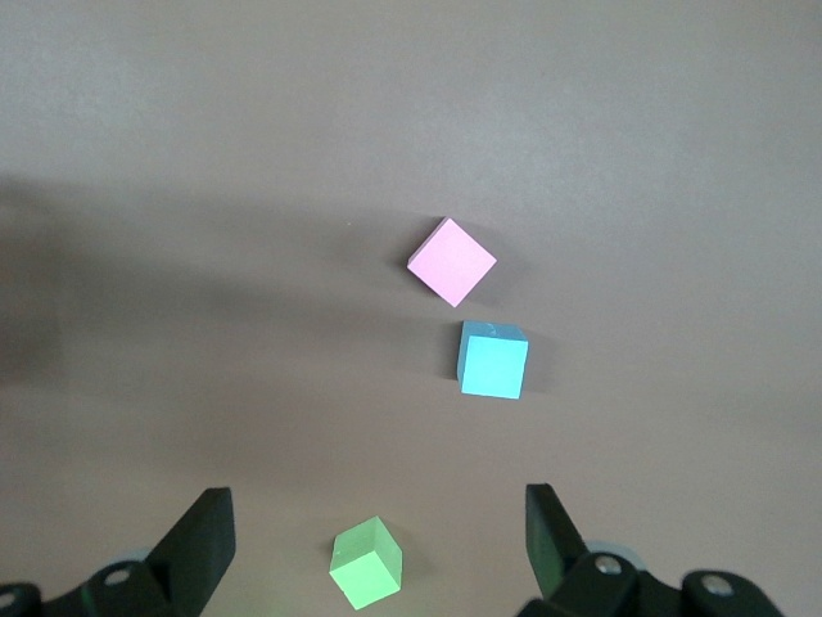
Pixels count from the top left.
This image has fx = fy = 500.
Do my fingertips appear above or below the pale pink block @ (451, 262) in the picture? Below.
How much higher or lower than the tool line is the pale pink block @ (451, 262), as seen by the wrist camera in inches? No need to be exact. Up 3 in.
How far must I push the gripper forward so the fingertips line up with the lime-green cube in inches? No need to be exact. 14 in.
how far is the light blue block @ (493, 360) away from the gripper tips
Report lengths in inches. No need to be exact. 13 in.
